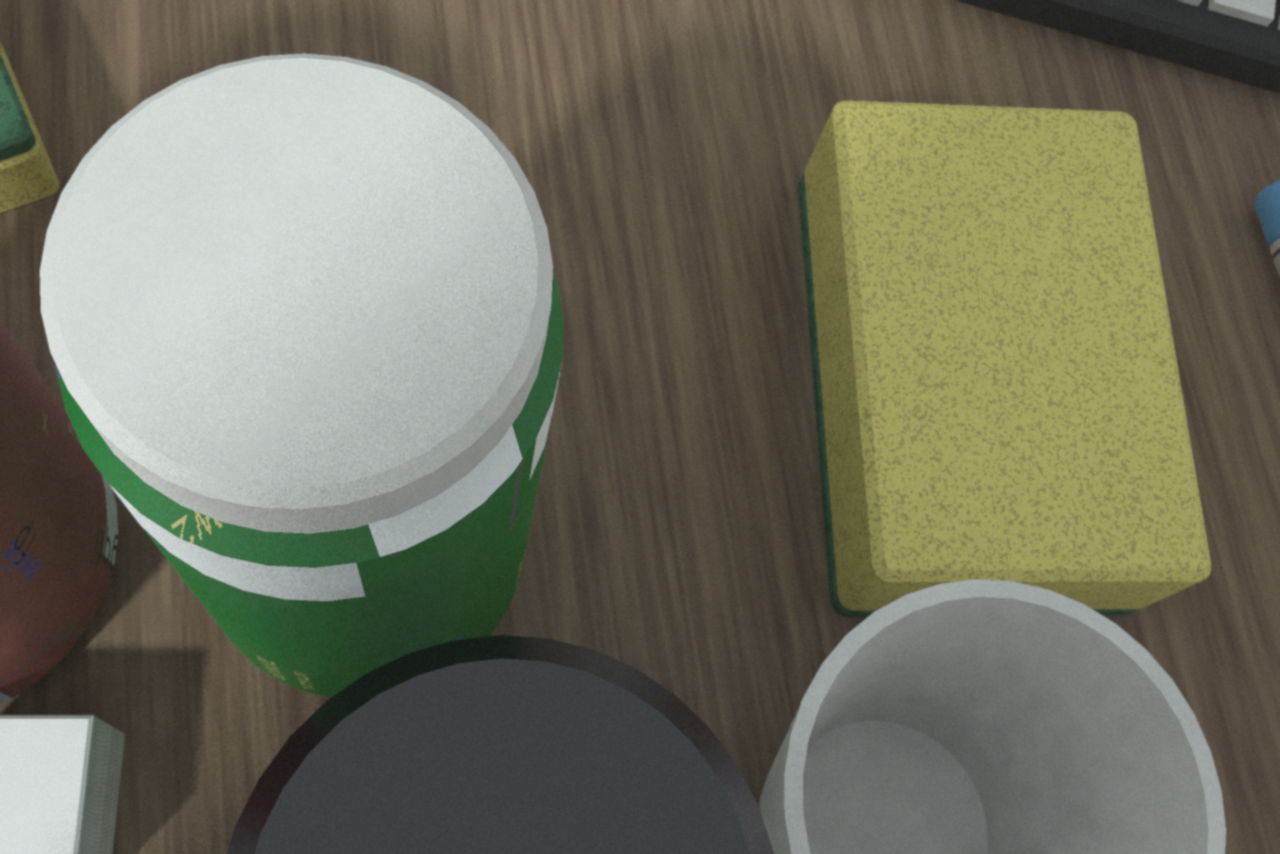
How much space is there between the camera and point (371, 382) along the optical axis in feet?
0.564

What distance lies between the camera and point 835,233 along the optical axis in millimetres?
312

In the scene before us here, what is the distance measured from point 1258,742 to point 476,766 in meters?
0.207

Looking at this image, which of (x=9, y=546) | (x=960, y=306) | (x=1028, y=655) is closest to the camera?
(x=9, y=546)

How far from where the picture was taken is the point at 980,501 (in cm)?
28.7

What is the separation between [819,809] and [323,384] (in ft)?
0.553

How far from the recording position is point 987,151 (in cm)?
31.5

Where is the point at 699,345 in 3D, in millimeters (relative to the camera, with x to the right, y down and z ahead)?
(14, -19, 331)

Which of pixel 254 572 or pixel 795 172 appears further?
pixel 795 172

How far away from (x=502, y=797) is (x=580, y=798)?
0.010 m

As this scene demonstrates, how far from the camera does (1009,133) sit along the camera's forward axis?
1.042ft

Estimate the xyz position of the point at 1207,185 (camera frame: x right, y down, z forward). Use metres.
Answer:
(0.146, -0.062, 0.364)

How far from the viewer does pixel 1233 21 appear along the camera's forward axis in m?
0.365

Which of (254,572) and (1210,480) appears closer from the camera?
(254,572)

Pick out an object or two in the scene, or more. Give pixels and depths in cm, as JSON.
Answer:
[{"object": "jar", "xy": [312, 354], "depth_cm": 17.2}]

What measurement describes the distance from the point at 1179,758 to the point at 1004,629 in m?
0.035

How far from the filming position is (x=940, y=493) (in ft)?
0.940

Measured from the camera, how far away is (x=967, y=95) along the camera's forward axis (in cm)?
36.4
